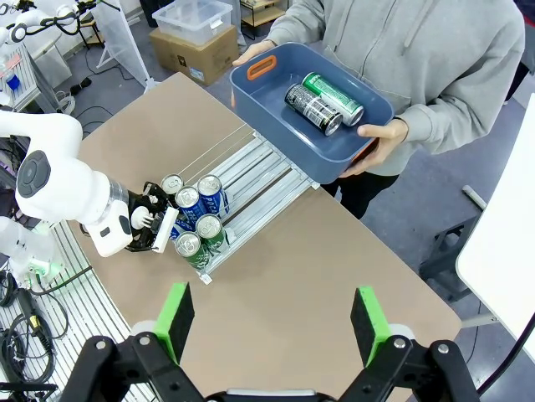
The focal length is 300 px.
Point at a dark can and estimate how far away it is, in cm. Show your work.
Location: (302, 100)
Edges: (288, 88), (338, 127)
Size in pixels = sqrt((338 - 288)^2 + (127 - 88)^2) = 63 px
True size: about 12.8 cm
Distance = focal length * true size / size in pixels = 300 * 12.8 / 63 = 61.0 cm
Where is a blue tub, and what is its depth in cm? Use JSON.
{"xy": [261, 81], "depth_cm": 62.4}
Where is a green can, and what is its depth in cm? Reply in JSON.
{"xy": [352, 110], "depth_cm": 53.7}
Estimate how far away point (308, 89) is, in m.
0.573
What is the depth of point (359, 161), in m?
0.534
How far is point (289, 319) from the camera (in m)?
0.641
